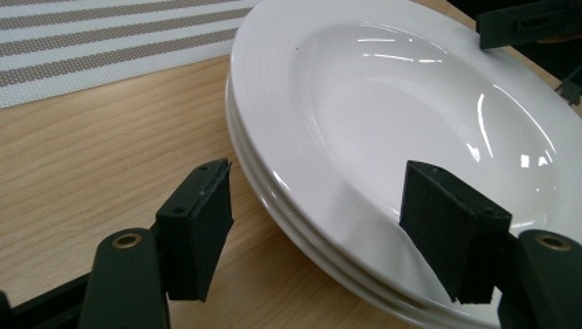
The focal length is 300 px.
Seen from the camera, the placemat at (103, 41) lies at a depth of 0.185 m.
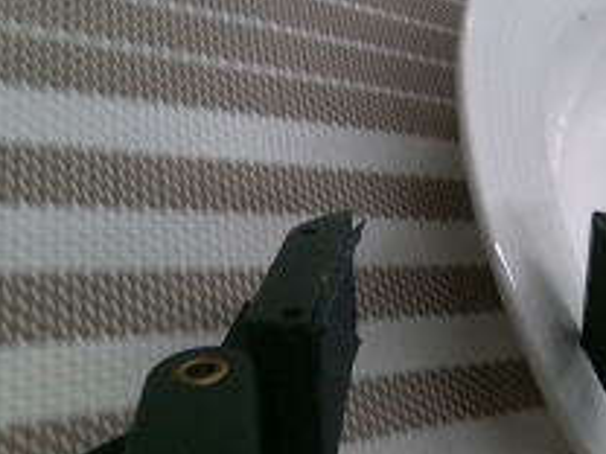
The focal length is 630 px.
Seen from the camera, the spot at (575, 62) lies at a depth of 0.162 m.
